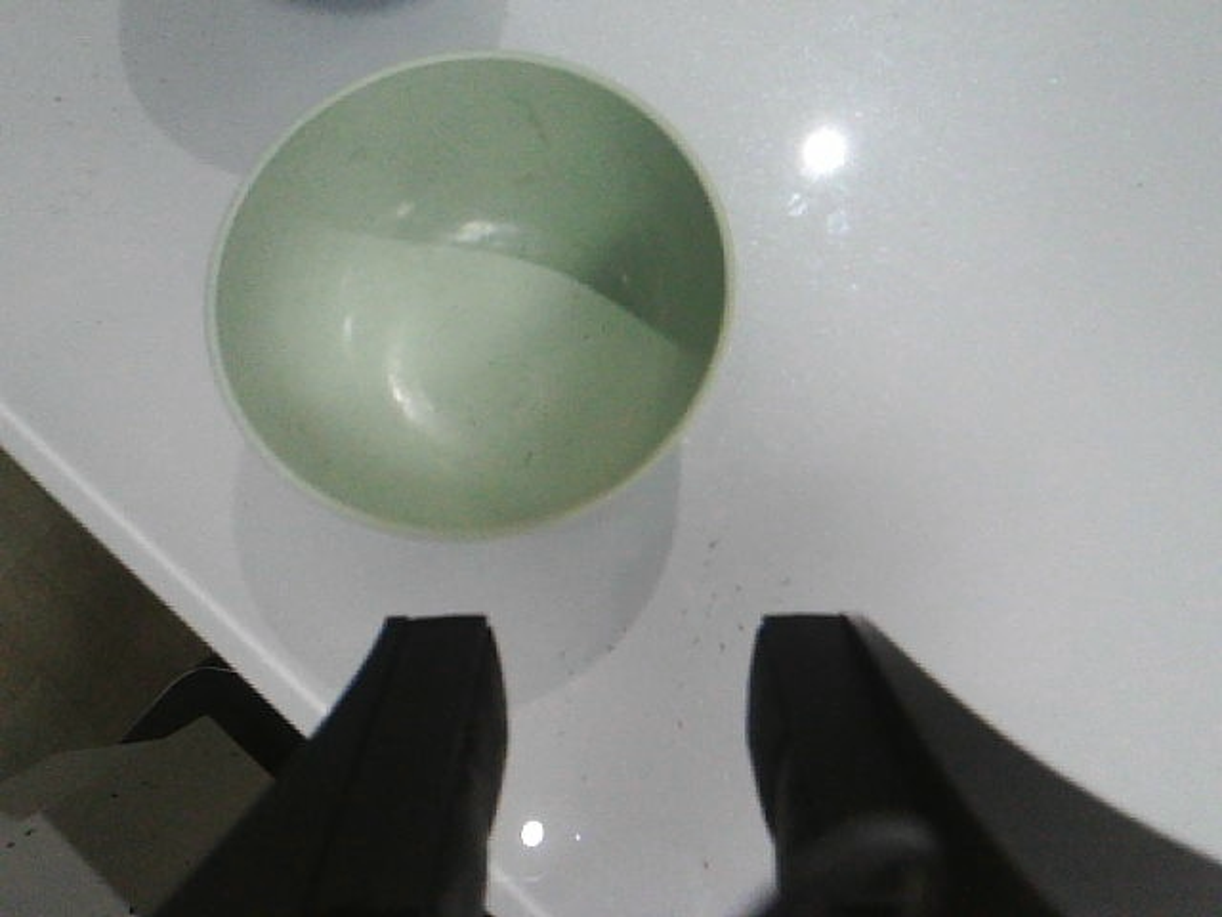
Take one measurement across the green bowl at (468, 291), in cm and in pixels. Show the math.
Real span ≈ 12.7 cm
Opposite edges: (210, 295), (726, 295)
Span in the image = 726 − 210 = 516 px
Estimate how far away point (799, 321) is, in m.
0.288
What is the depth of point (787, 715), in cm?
9.4
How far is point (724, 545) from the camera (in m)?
0.271
